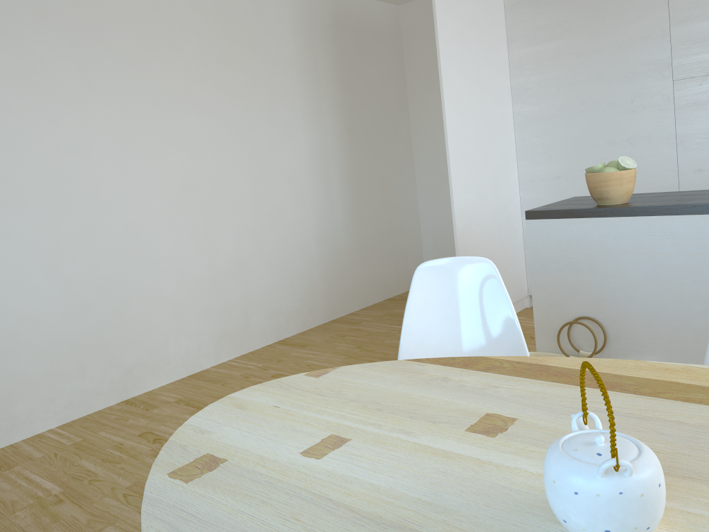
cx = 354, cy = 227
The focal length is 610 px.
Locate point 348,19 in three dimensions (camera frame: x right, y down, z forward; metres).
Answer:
(-0.05, -1.79, 5.28)

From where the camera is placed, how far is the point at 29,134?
3269 mm

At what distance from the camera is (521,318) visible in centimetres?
448

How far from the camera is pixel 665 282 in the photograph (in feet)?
7.89

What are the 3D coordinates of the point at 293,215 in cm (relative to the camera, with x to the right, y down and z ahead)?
(-47, -9, 474)

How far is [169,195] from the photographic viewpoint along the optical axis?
391 centimetres

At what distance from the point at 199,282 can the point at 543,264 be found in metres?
2.31

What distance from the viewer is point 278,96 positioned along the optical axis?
15.2 ft

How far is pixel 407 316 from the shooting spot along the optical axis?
199cm

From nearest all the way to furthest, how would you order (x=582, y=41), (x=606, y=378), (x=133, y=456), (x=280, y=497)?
(x=280, y=497)
(x=606, y=378)
(x=133, y=456)
(x=582, y=41)

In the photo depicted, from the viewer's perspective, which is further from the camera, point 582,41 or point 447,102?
point 582,41

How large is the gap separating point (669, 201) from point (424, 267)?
1182 millimetres

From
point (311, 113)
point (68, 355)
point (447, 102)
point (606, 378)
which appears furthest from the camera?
point (311, 113)

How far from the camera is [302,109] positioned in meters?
4.83

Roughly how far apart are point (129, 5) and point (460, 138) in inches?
87.3

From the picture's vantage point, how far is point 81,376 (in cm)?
346

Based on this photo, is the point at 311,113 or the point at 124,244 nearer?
the point at 124,244

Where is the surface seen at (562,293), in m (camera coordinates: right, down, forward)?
(0.91, 0.29, 2.68)

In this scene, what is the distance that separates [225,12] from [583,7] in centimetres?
246

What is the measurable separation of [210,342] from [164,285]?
531mm

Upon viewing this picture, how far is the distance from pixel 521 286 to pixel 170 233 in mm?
2594

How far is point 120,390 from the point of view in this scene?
3.63m

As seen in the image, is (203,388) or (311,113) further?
(311,113)
